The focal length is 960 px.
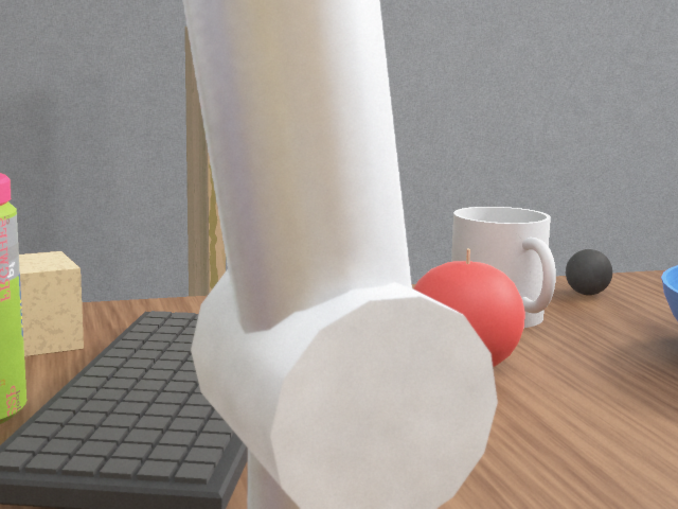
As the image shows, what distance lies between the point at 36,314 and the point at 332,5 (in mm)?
471

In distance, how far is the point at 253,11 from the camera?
0.281m

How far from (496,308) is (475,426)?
32.5 cm

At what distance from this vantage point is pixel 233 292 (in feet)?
1.084

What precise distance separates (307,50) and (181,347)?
1.354 ft

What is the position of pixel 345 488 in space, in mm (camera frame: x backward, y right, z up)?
(-306, 2, -75)

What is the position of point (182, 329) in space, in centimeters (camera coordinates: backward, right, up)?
(-71.1, -11.6, -5.6)

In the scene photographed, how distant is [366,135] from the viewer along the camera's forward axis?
29.9 centimetres

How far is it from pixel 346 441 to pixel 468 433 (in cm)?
4.5

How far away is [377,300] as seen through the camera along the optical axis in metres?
0.296

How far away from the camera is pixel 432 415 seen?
314mm

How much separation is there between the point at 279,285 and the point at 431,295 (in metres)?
0.354

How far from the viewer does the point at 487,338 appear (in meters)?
0.640

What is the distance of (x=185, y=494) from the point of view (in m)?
0.460

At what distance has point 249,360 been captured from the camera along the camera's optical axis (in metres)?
0.315

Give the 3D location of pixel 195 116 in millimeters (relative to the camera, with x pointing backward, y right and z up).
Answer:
(-2648, -398, 383)

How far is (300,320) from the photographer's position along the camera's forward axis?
0.302 metres
